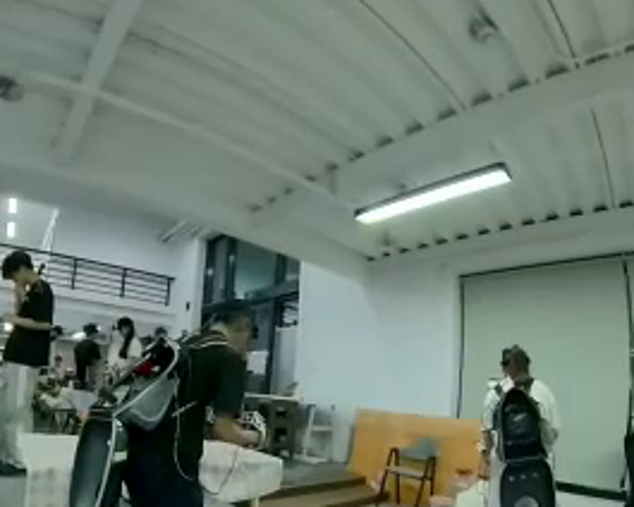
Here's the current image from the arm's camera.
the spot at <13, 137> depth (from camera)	90.3 in
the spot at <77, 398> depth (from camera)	112.6 in
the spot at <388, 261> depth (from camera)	203.0 in
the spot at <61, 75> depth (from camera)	78.2 in
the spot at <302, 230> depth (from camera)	176.5 in
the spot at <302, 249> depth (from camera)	176.2 in
